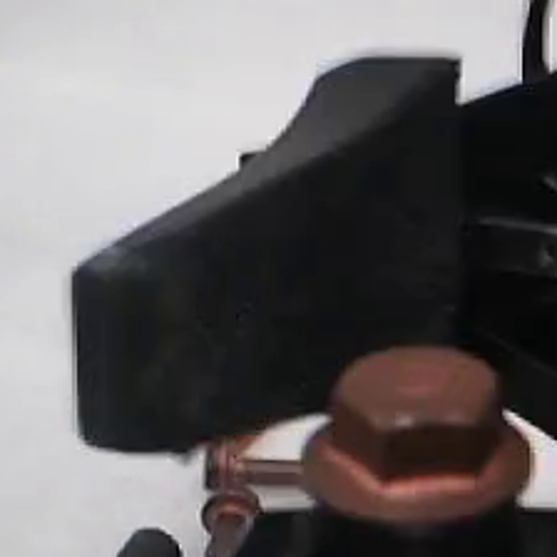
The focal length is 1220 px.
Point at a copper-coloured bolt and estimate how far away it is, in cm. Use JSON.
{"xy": [414, 451], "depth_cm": 10.3}
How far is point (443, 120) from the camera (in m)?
0.180
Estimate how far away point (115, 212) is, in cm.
64.4
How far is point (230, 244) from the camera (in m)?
0.145
